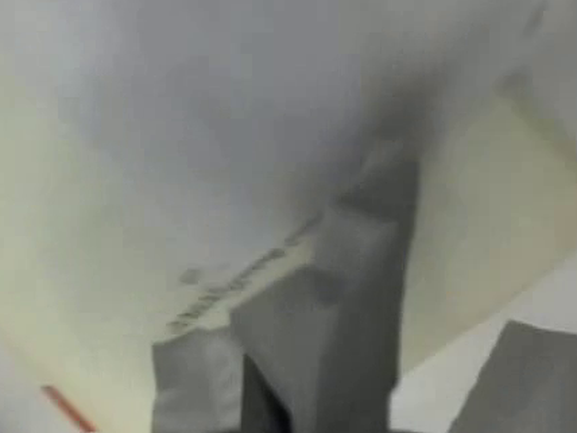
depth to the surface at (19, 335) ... 33 cm
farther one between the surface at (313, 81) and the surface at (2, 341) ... the surface at (2, 341)
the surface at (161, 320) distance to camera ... 33 cm
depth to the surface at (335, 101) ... 31 cm
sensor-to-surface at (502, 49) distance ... 31 cm
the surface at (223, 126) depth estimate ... 31 cm
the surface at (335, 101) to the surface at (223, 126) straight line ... 3 cm
